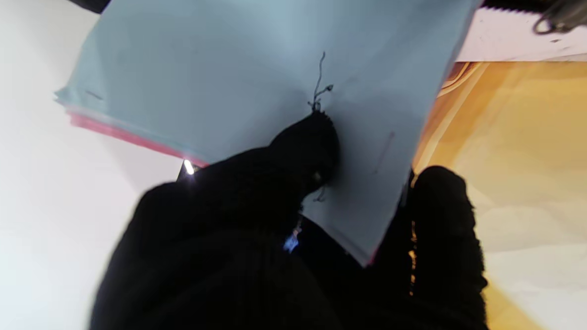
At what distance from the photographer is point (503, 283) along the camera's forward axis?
329 millimetres

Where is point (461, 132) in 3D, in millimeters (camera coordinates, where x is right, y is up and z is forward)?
(278, 54, 440)

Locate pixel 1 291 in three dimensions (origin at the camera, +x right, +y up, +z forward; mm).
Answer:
(-890, -387, 826)

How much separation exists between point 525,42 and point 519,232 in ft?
0.817

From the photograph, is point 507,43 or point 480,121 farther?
point 480,121

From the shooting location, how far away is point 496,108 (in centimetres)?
41.5

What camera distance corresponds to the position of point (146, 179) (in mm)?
1141

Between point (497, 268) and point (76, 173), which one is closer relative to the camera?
point (497, 268)

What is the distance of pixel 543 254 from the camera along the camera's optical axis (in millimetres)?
310

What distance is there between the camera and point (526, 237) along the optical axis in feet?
1.073

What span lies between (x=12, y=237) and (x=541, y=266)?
1.261 meters

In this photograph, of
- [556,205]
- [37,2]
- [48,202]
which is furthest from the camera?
[48,202]

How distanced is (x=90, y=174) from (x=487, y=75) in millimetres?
1178

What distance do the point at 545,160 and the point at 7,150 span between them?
1.207m

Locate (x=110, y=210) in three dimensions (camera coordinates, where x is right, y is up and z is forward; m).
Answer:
(-0.700, -0.176, 1.048)

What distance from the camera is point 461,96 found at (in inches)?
18.40

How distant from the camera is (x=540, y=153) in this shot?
0.350m

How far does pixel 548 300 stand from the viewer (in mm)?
293

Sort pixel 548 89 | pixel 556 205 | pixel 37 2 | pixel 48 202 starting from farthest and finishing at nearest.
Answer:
pixel 48 202 → pixel 37 2 → pixel 548 89 → pixel 556 205

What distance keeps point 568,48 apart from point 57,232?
1342 millimetres

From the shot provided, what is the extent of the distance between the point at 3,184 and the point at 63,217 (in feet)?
0.651

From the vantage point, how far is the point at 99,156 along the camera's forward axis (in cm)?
97.3
